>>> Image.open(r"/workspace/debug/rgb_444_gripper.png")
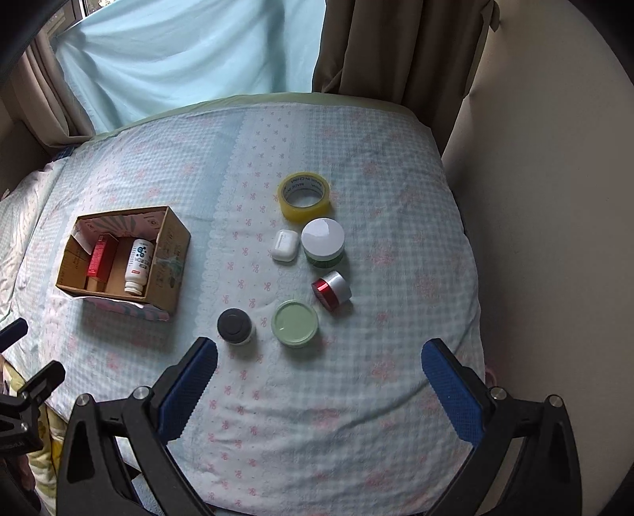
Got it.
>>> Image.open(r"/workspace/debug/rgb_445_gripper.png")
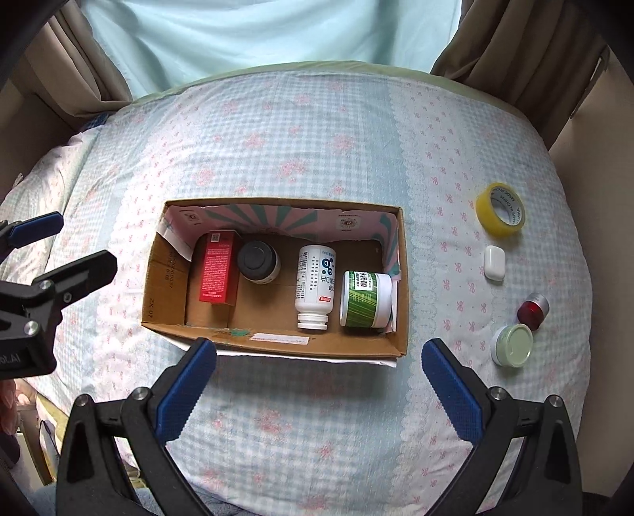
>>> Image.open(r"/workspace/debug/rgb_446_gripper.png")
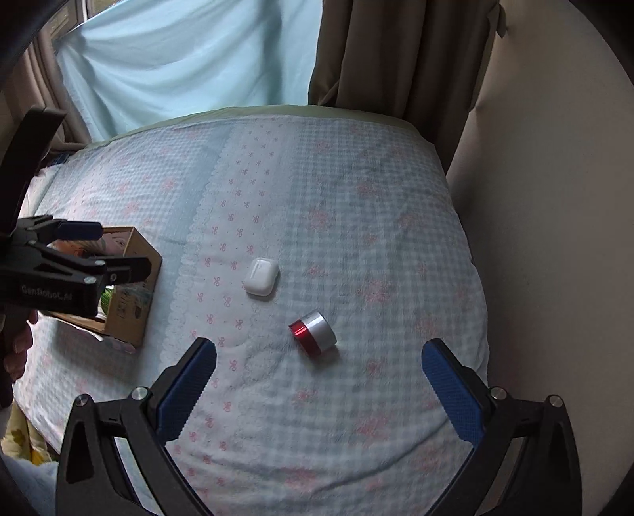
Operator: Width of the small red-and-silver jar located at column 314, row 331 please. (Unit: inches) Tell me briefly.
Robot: About 1.7 inches, judging by the image.
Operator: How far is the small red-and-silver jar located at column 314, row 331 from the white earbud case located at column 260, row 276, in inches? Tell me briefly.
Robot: Roughly 4.8 inches.
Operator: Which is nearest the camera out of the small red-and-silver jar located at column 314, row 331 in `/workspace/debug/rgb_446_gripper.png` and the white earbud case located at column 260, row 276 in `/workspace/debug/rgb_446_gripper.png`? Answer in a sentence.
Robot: It's the small red-and-silver jar.
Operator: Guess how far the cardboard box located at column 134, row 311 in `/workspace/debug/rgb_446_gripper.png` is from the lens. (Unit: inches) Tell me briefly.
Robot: About 11.5 inches.
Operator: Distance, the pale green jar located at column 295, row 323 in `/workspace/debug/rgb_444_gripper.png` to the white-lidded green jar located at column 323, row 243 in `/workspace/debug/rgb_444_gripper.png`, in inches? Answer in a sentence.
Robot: They're about 5.2 inches apart.
